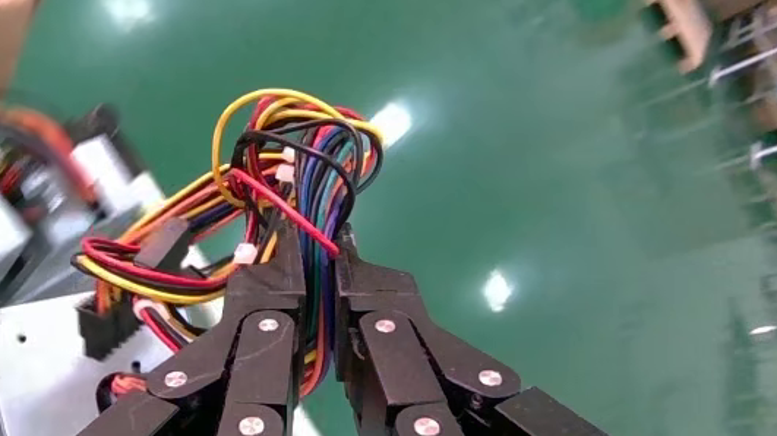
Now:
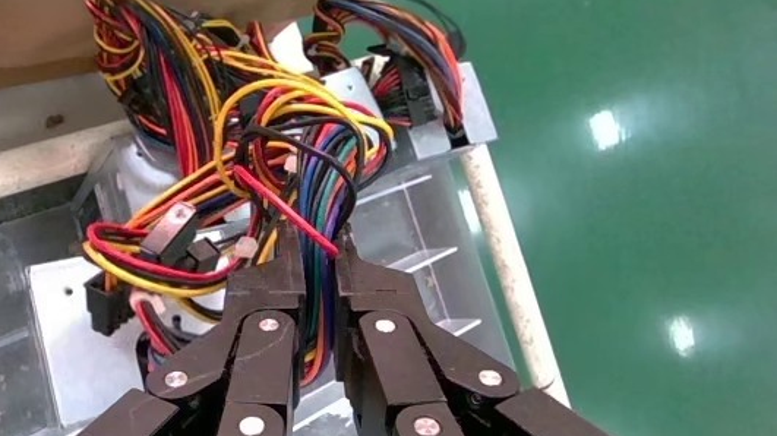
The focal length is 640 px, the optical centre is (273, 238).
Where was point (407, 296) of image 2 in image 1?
on the gripper
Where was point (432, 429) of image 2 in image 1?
on the gripper
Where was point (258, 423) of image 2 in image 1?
on the gripper
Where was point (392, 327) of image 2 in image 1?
on the gripper
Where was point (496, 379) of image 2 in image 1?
on the gripper
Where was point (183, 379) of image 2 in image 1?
on the gripper
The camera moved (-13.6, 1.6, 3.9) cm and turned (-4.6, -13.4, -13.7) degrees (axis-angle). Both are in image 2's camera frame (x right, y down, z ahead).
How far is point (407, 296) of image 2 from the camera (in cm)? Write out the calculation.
In image 1: it moves with the camera, so can't triangulate
Depth by eye: about 12.6 cm
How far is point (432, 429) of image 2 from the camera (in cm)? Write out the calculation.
In image 1: it moves with the camera, so can't triangulate
Depth by eye: about 8.9 cm
